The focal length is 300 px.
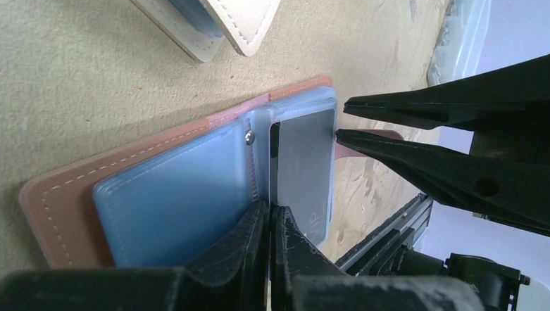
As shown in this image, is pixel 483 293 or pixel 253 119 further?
pixel 483 293

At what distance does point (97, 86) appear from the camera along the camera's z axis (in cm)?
8.8

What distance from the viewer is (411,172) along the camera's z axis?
161mm

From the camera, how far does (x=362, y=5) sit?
21.2 cm

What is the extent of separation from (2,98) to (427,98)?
15.2 centimetres

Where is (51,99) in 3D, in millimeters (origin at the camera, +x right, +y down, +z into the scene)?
(-57, -14, 80)

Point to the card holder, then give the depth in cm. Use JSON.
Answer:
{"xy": [55, 221], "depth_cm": 8.3}

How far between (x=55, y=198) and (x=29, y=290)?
0.060 meters

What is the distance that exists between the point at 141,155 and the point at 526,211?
13.5 cm

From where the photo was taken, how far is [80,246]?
89mm

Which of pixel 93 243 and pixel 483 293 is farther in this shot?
pixel 483 293

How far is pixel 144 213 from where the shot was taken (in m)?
0.097

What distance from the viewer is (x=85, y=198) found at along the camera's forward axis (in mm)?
88

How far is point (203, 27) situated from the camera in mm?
105

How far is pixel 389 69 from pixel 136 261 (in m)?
0.264

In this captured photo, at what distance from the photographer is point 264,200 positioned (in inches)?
5.62

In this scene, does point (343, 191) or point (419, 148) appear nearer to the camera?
point (419, 148)

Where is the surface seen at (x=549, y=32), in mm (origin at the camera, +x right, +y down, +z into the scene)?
(492, -221, 523)
